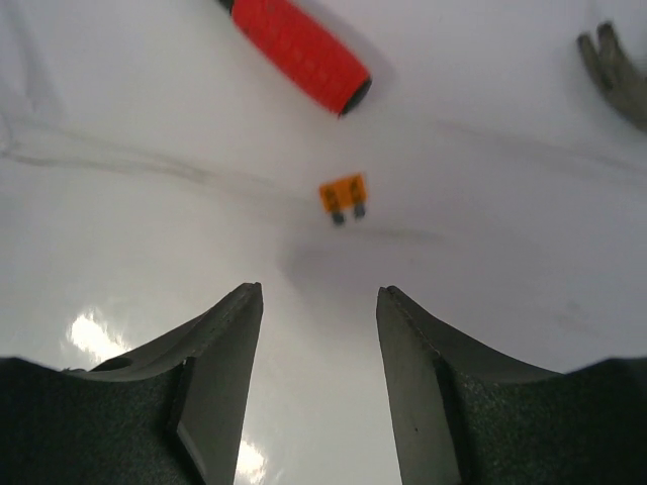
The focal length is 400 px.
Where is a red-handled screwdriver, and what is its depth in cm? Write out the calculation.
Pixel: (286, 34)
Edge pixels: (276, 66), (315, 21)
Span in pixels = √((315 - 276)² + (66 - 21)²) = 60 px
True span ≈ 2.1 cm
Distance from the camera = focal length × true span / span in pixels = 400 × 2.1 / 60 = 14.0 cm
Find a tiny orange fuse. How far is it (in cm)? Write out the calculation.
Pixel: (342, 194)
Edge pixels: (323, 207), (366, 193)
Span in pixels = √((366 - 323)² + (207 - 193)²) = 45 px
True span ≈ 1.9 cm
Distance from the camera = focal length × true span / span in pixels = 400 × 1.9 / 45 = 16.9 cm
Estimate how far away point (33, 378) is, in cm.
3.8
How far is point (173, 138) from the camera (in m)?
0.162
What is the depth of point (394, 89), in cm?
16.5
